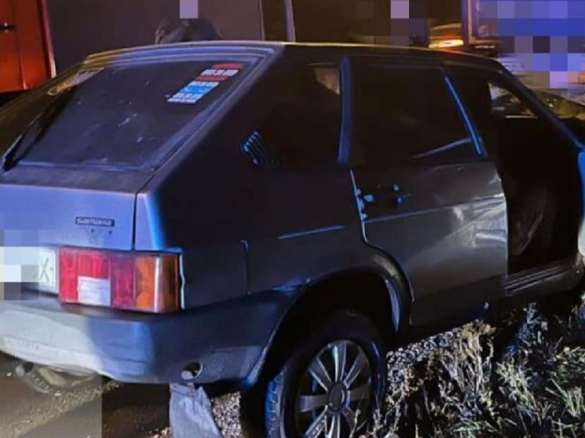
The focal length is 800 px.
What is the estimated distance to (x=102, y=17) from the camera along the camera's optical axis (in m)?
8.51

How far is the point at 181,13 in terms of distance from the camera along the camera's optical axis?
9.76 m

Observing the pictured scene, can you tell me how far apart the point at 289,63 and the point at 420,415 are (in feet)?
5.40

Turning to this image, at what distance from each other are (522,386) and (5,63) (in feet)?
19.5

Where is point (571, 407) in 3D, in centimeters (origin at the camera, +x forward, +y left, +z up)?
(342, -122, -83)

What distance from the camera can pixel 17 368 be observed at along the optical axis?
319 cm

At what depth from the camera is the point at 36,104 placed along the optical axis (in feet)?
11.9

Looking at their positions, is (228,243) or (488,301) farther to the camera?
(488,301)

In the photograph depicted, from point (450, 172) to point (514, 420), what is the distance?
1.13 meters

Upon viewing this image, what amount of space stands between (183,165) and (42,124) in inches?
34.6

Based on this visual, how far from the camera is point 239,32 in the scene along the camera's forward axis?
34.7 feet

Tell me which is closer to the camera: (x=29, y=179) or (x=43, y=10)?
(x=29, y=179)

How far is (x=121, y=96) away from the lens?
3309 mm

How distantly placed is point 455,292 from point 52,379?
1750mm

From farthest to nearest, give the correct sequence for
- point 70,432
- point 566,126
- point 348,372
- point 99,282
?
point 566,126 → point 70,432 → point 348,372 → point 99,282

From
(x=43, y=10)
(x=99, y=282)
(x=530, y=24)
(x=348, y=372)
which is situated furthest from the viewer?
(x=530, y=24)

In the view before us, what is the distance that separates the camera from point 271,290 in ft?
9.41

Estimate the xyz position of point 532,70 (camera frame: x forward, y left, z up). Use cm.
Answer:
(1043, -324, 201)

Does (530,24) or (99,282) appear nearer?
(99,282)

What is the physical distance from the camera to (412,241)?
3.38 metres

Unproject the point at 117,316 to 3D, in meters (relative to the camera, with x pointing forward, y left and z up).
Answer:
(2.65, 0.54, -0.30)

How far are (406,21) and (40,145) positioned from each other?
6057mm

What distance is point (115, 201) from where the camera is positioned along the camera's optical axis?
266cm
